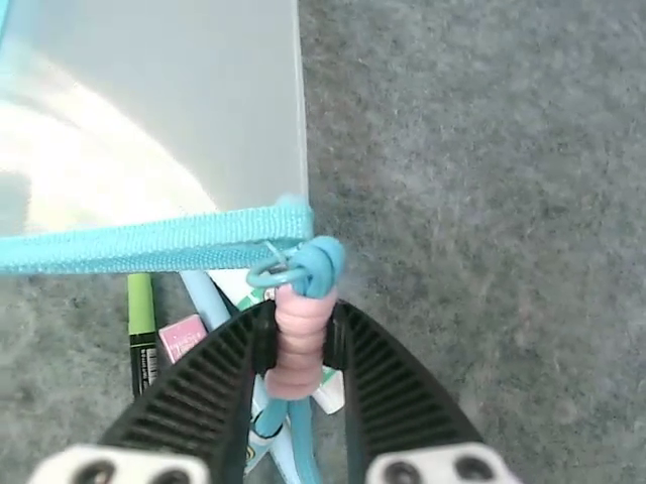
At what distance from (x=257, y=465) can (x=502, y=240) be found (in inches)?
5.98

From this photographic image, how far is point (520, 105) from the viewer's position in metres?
0.241

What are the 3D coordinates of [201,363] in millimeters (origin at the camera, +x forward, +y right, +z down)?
(100, -29, 27)

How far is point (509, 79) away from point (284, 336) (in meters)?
0.197

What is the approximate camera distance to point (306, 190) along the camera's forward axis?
213 millimetres

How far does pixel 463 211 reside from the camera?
22.5 centimetres

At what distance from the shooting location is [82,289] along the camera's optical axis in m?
0.193

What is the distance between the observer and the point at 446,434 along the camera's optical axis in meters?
0.084

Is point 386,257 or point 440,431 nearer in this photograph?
point 440,431

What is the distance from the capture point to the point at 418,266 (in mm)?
217

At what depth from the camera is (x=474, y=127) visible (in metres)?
0.235

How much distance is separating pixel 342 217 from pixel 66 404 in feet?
0.460

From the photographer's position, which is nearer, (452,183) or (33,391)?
(33,391)

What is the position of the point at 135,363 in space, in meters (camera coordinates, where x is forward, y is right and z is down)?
(0.184, -0.080, 0.049)

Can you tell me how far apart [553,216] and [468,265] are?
53 millimetres

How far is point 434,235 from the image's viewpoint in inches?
8.70

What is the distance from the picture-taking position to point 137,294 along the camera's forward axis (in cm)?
19.0

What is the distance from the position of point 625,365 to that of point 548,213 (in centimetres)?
8.2

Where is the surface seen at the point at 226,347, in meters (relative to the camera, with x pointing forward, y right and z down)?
(0.106, -0.025, 0.024)

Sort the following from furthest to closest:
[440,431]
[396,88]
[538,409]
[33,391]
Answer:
1. [396,88]
2. [538,409]
3. [33,391]
4. [440,431]

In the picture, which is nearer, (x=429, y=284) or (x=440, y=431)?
(x=440, y=431)

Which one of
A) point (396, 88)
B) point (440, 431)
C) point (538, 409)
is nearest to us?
point (440, 431)

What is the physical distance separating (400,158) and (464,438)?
162 millimetres
